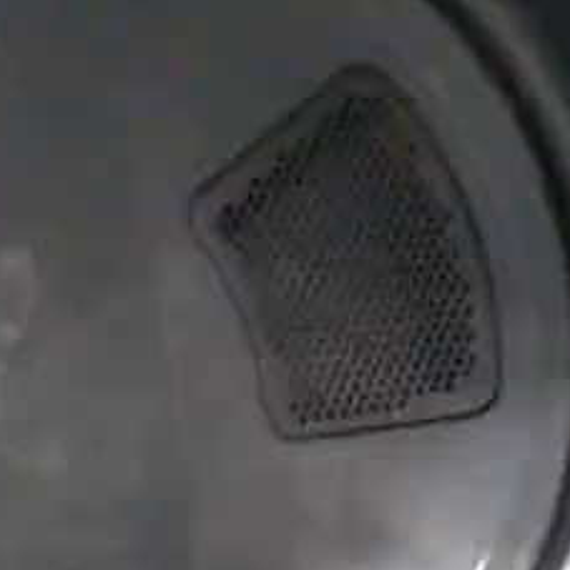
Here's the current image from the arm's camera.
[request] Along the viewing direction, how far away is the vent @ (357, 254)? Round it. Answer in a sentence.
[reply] The camera is separated from the vent @ (357, 254) by 55 centimetres.
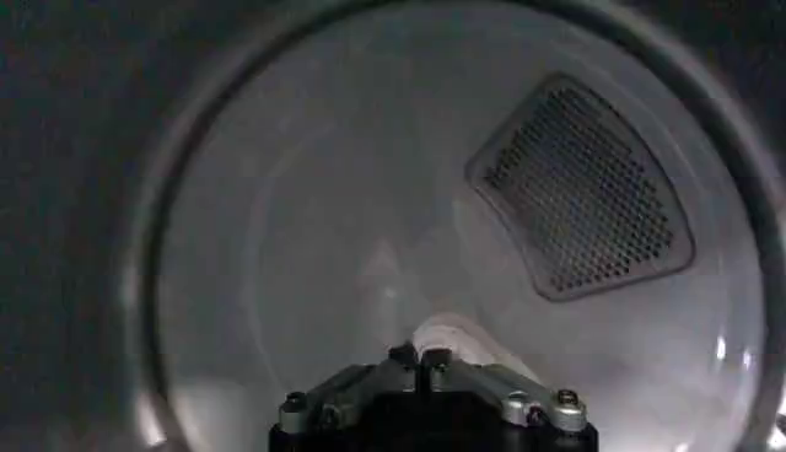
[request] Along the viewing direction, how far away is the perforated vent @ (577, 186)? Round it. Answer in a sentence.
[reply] The camera is separated from the perforated vent @ (577, 186) by 43 centimetres.
